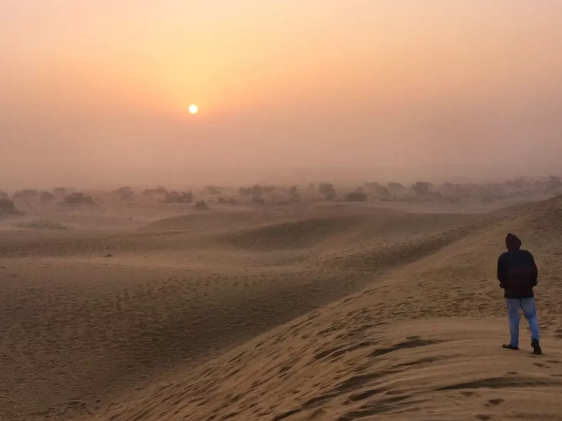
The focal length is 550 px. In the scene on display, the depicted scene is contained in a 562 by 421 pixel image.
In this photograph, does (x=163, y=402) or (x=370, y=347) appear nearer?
(x=370, y=347)

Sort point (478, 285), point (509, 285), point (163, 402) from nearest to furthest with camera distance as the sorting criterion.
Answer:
point (509, 285) < point (163, 402) < point (478, 285)

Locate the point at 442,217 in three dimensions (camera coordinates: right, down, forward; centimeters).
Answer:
(1031, 45, 3475)

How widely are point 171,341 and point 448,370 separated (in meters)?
9.60

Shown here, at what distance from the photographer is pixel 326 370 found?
7519 millimetres

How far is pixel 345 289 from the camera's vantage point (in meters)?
18.0

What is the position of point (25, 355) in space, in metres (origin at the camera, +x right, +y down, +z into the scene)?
(-6.04, 3.45, 13.64)

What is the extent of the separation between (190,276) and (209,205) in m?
51.8

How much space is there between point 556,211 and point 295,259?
38.6 ft

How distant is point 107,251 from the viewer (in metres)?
27.9

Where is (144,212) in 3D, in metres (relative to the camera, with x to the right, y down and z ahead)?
(-15.79, 0.23, 65.33)

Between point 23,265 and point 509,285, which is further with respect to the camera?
point 23,265

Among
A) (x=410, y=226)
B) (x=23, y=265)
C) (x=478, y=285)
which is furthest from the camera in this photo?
(x=410, y=226)

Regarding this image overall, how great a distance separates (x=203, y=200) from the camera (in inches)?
2889

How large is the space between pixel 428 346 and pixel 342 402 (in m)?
2.07

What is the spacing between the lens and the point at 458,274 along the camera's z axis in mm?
14016

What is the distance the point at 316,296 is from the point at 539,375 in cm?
1170

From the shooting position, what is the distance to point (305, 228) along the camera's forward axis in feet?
117

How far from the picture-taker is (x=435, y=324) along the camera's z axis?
8.93 metres

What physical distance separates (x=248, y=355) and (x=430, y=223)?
24665 millimetres

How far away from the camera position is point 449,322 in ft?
29.5

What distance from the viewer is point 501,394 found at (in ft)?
17.9

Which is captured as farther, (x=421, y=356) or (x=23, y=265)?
(x=23, y=265)
